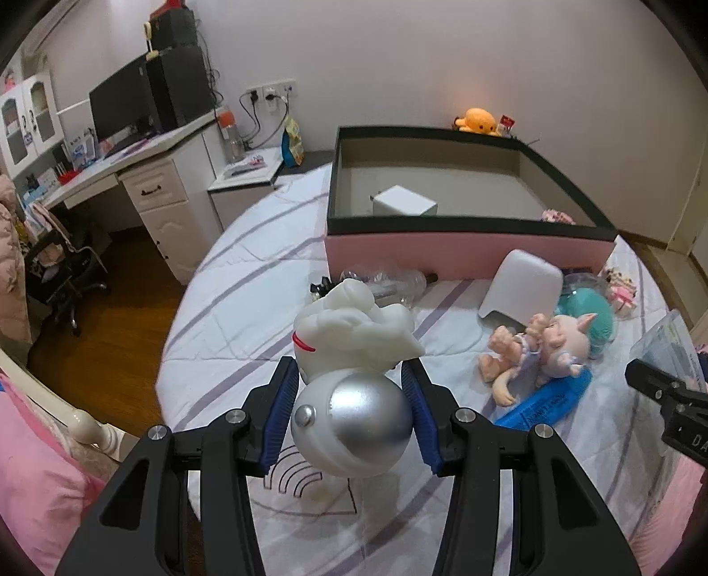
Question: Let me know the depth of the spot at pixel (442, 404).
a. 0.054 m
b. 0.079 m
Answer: b

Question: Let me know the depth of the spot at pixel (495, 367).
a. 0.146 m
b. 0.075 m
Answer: a

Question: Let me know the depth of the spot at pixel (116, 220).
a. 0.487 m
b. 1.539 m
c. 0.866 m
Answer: b

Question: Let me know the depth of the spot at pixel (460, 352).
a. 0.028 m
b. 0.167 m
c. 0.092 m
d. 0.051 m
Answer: b

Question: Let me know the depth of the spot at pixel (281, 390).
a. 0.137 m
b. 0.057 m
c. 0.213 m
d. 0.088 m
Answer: d

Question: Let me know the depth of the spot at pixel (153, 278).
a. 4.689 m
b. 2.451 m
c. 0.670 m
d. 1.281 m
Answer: d

